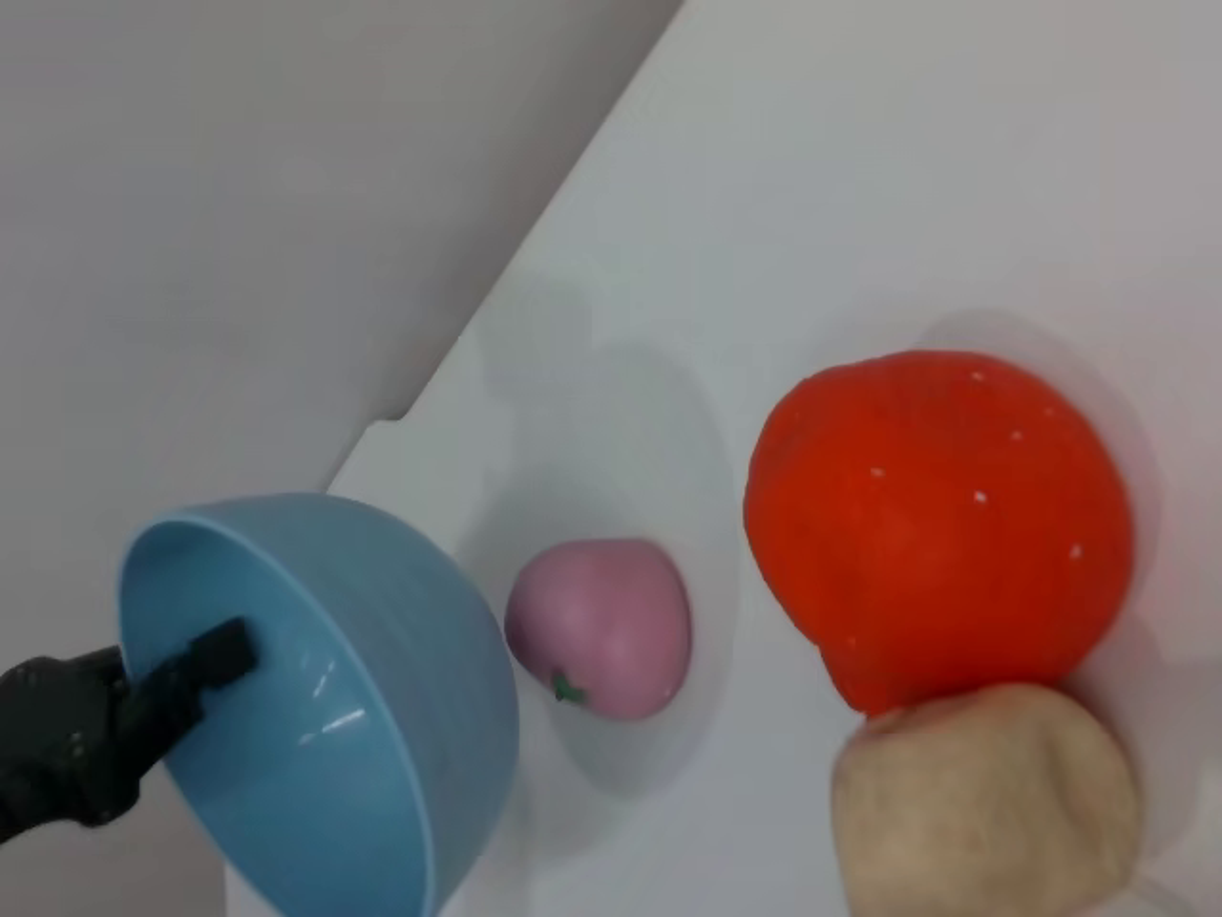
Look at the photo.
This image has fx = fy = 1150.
Operator: What width must the gripper clear to close on the pink ball? (in centimetres) Digits only.
Robot: 6.4
Operator: Camera-to-pink ball range? (in centimetres) Digits only.
Robot: 36.4
